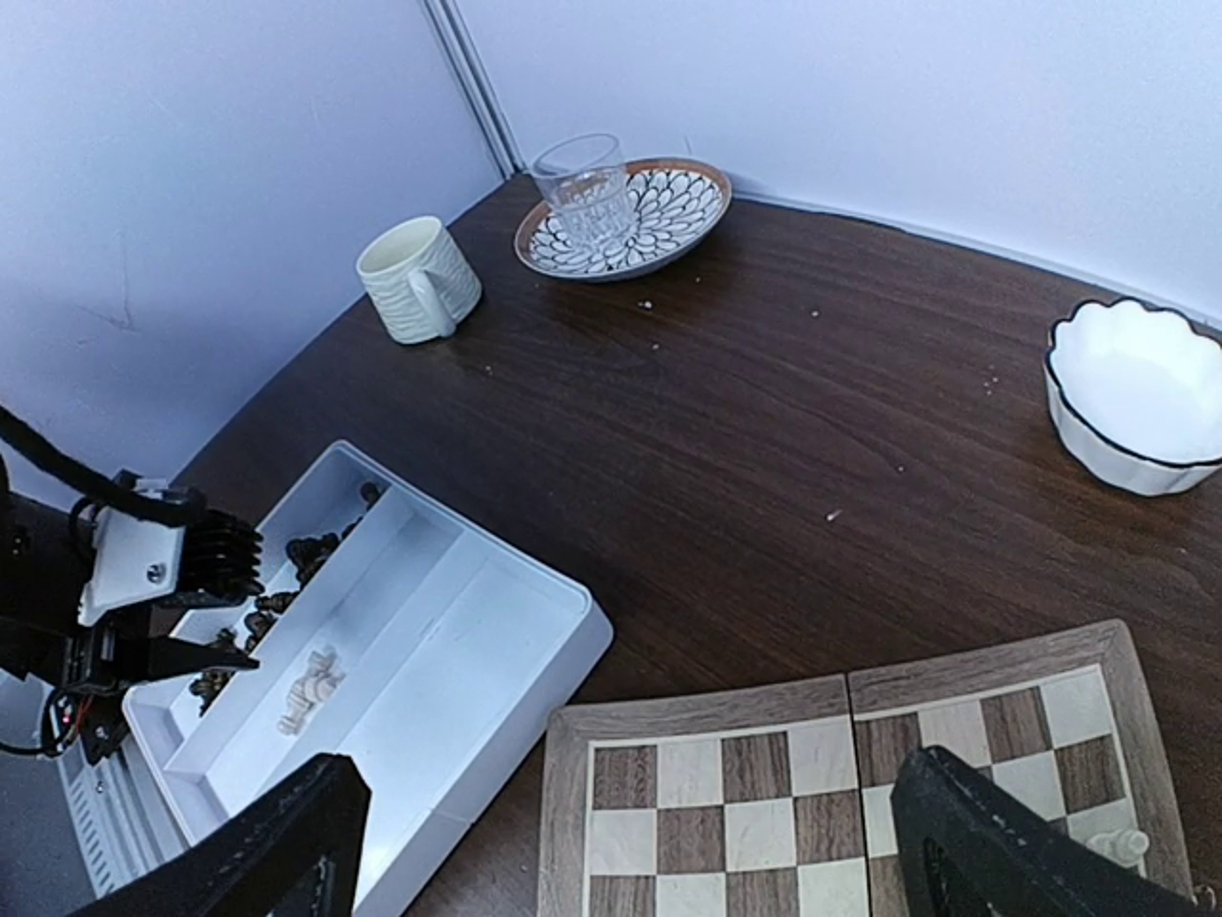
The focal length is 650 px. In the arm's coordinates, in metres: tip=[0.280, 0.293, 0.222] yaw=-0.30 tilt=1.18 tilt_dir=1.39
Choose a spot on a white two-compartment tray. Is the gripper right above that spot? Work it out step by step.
White two-compartment tray: at (461, 640)
Where the gripper would land: (758, 880)
Offset right in the image ≈ -0.160 m
Offset up in the image ≈ 0.144 m
Image right, in the arm's axes = (cos(yaw), sin(yaw)) = (cos(-0.30), sin(-0.30)) = (0.955, -0.296)
Image up, in the arm's axes = (-sin(yaw), cos(yaw)) = (0.296, 0.955)
Move = offset right · image right + offset up · image up = -0.160 · (0.955, -0.296) + 0.144 · (0.296, 0.955) = (-0.110, 0.185) m
Target = tip + move = (0.280, 0.293) + (-0.110, 0.185) = (0.170, 0.478) m
Distance to move = √((-0.110)² + 0.185²) = 0.215 m
Lined up (within 0.02 m)? 0.215 ≥ 0.02, so no
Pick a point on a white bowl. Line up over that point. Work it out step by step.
White bowl: at (1135, 377)
Where the gripper would land: (758, 880)
Offset right in the image ≈ 0.292 m
Offset up in the image ≈ 0.235 m
Image right, in the arm's axes = (cos(yaw), sin(yaw)) = (cos(-0.30), sin(-0.30)) = (0.955, -0.296)
Image up, in the arm's axes = (-sin(yaw), cos(yaw)) = (0.296, 0.955)
Move = offset right · image right + offset up · image up = 0.292 · (0.955, -0.296) + 0.235 · (0.296, 0.955) = (0.348, 0.138) m
Target = tip + move = (0.280, 0.293) + (0.348, 0.138) = (0.628, 0.431) m
Distance to move = √(0.348² + 0.138²) = 0.374 m
Lined up before the move (within 0.02 m)? 0.374 ≥ 0.02, so no
